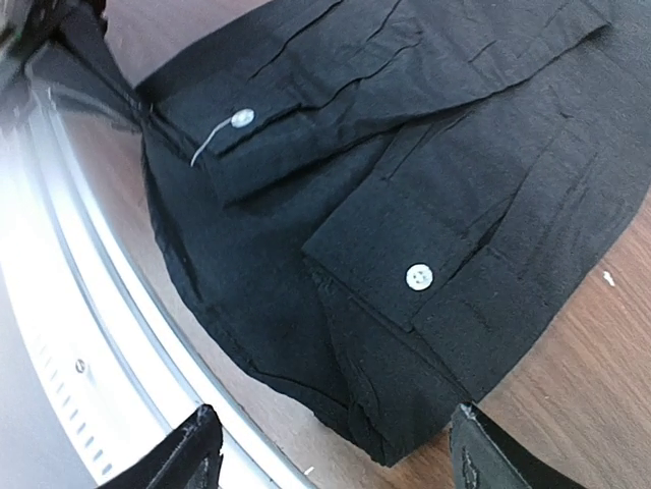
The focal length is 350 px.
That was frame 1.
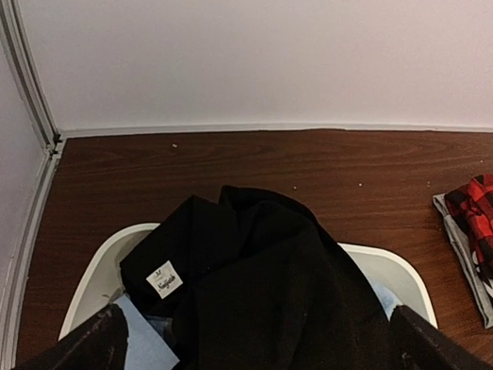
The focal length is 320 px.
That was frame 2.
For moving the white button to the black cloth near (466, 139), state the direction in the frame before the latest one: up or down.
Up
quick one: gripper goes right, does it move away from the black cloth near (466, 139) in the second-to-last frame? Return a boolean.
False
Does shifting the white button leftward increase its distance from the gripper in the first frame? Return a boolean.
False
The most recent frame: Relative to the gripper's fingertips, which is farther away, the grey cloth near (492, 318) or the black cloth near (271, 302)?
The grey cloth
